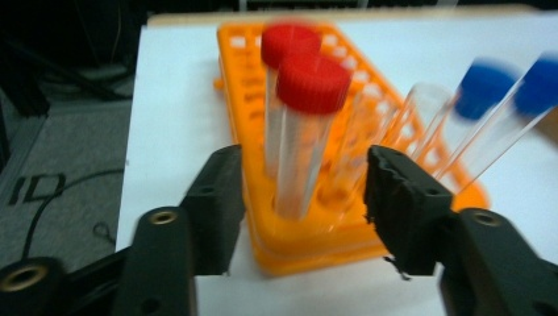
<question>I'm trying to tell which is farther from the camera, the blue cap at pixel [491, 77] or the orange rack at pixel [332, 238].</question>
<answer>the orange rack</answer>
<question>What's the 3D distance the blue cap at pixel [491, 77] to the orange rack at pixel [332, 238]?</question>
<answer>8.9 centimetres</answer>
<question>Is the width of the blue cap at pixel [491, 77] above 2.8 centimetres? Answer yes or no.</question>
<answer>no</answer>
